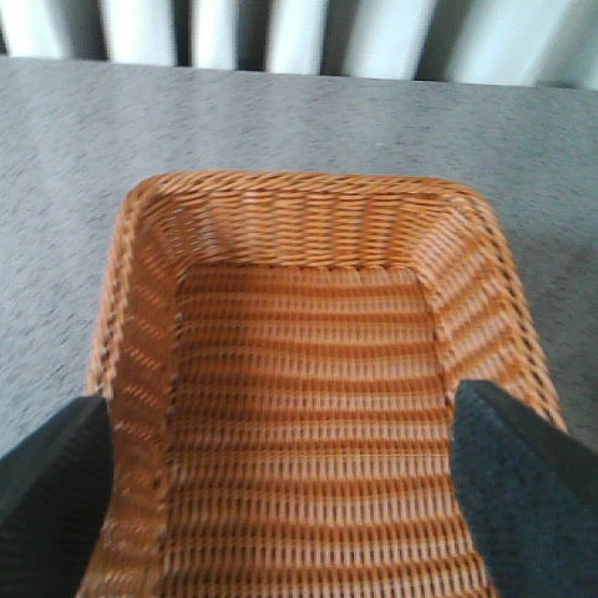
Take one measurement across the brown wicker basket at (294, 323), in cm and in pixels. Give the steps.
Actual size: about 24.4 cm
Opposite edges: (87, 383), (552, 388)
Size in the image = sqrt((552 - 87)^2 + (388 - 383)^2) = 465 px
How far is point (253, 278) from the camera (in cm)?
42.3
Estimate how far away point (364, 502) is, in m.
0.334
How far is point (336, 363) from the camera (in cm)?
38.6
